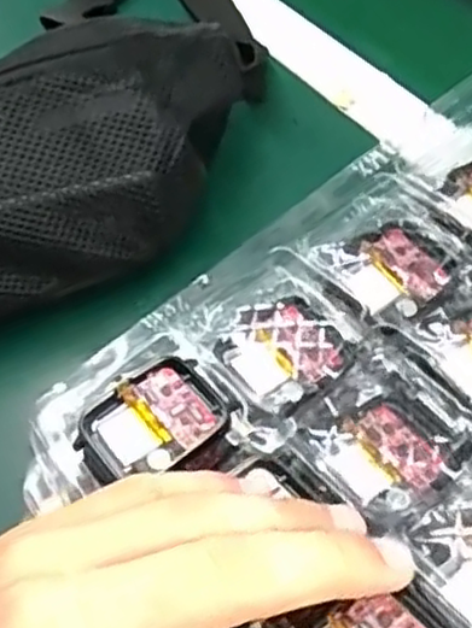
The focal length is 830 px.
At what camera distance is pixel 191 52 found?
17.77 inches

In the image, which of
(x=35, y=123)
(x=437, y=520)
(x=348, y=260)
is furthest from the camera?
(x=35, y=123)

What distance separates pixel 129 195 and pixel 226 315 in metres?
0.131

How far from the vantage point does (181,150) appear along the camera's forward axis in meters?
0.422

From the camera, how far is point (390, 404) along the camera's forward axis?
0.948ft

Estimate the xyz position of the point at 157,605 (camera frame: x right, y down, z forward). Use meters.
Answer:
(-0.019, 0.067, 0.198)

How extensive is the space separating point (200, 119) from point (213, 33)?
72 millimetres

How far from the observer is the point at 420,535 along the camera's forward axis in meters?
0.254

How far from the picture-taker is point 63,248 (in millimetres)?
410

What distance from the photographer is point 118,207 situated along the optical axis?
0.412 metres

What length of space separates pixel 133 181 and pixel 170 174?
0.023m

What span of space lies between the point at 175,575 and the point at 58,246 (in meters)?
0.239

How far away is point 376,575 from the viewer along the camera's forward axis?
214 millimetres

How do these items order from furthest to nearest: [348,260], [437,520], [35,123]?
[35,123] > [348,260] > [437,520]

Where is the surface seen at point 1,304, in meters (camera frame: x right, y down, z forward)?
(-0.118, -0.005, 0.412)

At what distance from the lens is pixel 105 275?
0.427m

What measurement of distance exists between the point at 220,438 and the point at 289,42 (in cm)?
36.0

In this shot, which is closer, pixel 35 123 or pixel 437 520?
pixel 437 520

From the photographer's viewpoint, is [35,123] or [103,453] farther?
[35,123]

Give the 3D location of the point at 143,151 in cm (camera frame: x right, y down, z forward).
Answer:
(-4.7, -8.2, 41.2)

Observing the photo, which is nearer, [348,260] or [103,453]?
[103,453]

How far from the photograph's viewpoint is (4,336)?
16.58 inches

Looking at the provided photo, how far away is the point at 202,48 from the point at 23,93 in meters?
0.113
